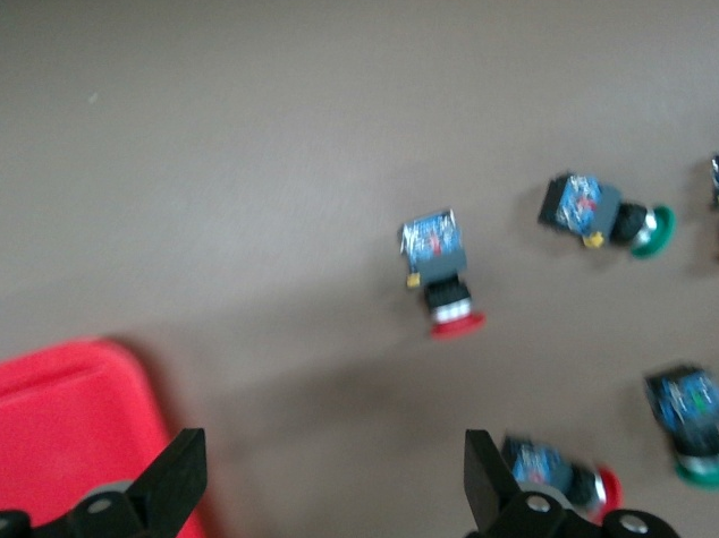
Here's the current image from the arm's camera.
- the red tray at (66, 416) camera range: 29 cm
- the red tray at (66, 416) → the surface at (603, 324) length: 38 cm
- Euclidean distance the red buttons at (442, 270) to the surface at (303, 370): 12 cm
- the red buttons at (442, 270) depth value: 28 cm
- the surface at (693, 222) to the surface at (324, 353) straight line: 29 cm
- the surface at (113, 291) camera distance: 29 cm
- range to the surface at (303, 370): 30 cm
